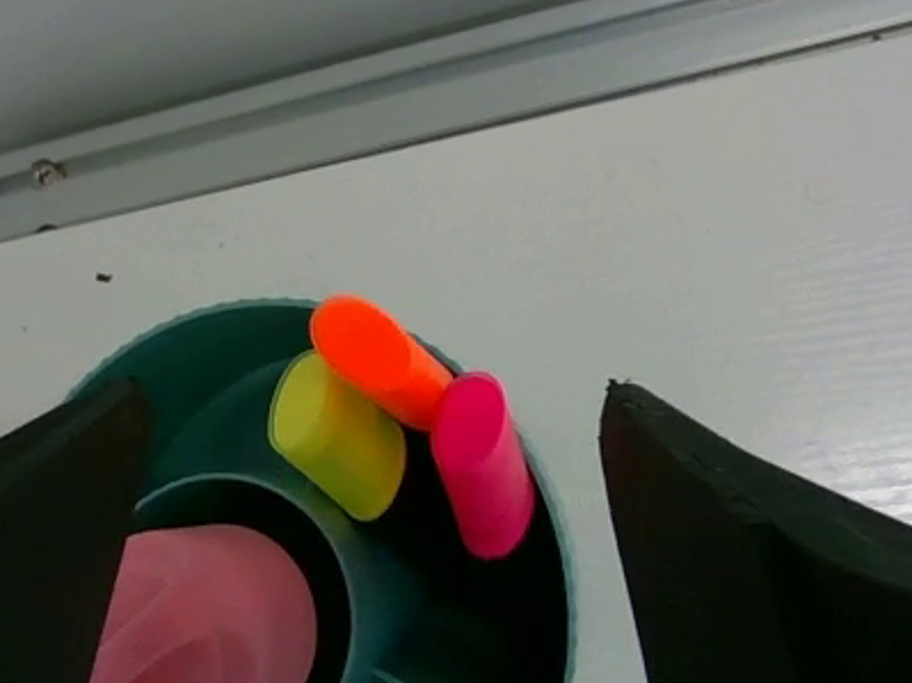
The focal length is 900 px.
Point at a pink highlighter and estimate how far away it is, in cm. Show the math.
Position in the image: (476, 439)
Edges: (455, 380), (509, 552)
Span in pixels = sqrt((509 - 455)^2 + (552 - 380)^2) = 180 px
True span: about 3.9 cm
Distance = focal length * true span / span in pixels = 900 * 3.9 / 180 = 19.5 cm
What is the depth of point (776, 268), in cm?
29.3
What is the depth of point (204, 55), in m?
0.37
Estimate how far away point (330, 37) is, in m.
0.38
